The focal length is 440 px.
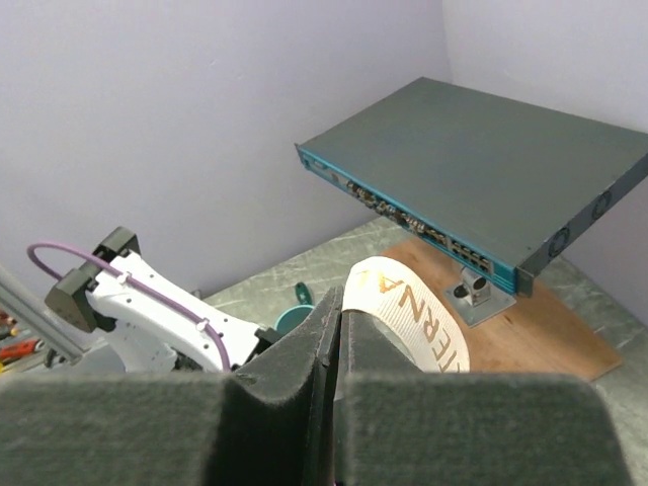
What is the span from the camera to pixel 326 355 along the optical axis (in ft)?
0.29

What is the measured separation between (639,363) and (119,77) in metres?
0.95

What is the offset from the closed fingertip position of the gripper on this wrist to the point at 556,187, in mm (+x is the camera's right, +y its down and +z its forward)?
(266, -83, 345)

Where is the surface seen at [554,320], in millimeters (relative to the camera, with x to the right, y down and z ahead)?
(387, 130, 706)

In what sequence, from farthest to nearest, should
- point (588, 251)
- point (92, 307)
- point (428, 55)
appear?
1. point (428, 55)
2. point (588, 251)
3. point (92, 307)

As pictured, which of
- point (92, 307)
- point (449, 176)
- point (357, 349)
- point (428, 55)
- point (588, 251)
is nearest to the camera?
point (357, 349)

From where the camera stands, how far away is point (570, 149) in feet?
1.76

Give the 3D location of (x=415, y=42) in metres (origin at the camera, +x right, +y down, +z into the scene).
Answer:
(0.186, -0.407, 0.874)

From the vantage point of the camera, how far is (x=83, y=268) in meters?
0.48

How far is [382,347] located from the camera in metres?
0.09

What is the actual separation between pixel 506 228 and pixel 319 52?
1.779 feet

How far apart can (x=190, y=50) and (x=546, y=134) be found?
0.60 m

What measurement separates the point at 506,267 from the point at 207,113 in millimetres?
634

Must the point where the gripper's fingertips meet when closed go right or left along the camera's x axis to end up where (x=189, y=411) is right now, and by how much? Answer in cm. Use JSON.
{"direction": "left", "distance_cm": 1.7}

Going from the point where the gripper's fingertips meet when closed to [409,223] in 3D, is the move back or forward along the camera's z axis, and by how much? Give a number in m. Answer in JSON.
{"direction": "forward", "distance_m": 0.401}

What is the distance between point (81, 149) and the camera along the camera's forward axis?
32.28 inches

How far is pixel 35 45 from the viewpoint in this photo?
721 millimetres

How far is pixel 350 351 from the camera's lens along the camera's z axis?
0.09 meters

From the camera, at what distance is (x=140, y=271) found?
19.28 inches

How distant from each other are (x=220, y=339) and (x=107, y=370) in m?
0.63

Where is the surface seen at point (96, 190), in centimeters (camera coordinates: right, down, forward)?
(-42.8, -9.9, 86.7)

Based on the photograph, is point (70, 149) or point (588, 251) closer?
point (588, 251)

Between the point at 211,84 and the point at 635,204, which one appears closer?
the point at 635,204

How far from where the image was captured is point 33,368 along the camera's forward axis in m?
1.06

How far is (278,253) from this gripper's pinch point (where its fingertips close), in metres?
0.93

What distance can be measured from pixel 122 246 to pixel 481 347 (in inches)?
21.83

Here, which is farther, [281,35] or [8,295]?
[8,295]
